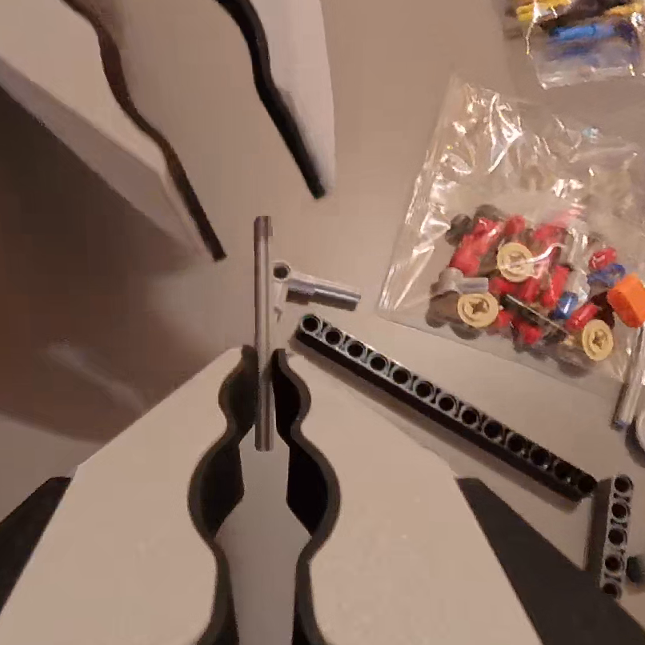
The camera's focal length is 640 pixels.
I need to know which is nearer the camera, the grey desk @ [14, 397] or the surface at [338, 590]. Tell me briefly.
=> The surface at [338, 590], it seems.
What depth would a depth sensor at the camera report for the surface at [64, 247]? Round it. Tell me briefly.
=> Its depth is about 0.21 m.
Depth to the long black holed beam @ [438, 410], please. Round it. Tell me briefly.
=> About 0.20 m from the camera.
